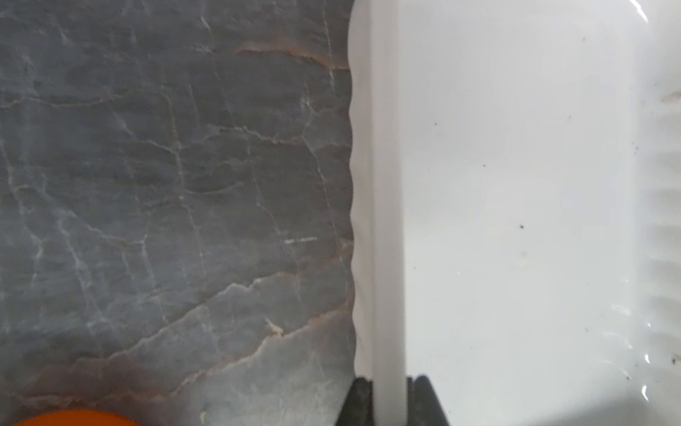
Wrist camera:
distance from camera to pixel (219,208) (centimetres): 14
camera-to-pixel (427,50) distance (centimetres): 14
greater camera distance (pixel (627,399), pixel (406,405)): pixel (627,399)
